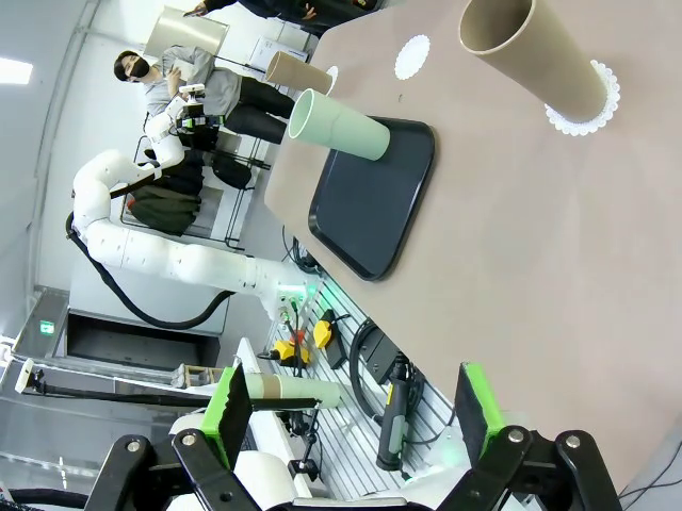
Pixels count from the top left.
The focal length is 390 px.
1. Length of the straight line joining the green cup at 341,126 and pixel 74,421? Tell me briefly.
A string stretched from the green cup at 341,126 to pixel 74,421 would measure 398.4 cm.
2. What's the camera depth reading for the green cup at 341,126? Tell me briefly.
From the viewpoint of this photo, the green cup at 341,126 is 58.7 cm away.
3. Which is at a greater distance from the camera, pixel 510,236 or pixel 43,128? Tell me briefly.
Of the pair pixel 510,236 and pixel 43,128, the one farther out is pixel 43,128.
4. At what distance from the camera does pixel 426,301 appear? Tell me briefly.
Looking through the camera, pixel 426,301 is about 50.7 cm away.
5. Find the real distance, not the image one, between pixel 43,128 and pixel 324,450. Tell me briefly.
Taking depth into account, pixel 43,128 and pixel 324,450 are 396.6 cm apart.
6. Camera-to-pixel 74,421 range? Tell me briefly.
In this image, the depth of pixel 74,421 is roughly 298.1 cm.
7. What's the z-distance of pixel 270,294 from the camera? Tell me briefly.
From the lens, pixel 270,294 is about 108.7 cm away.
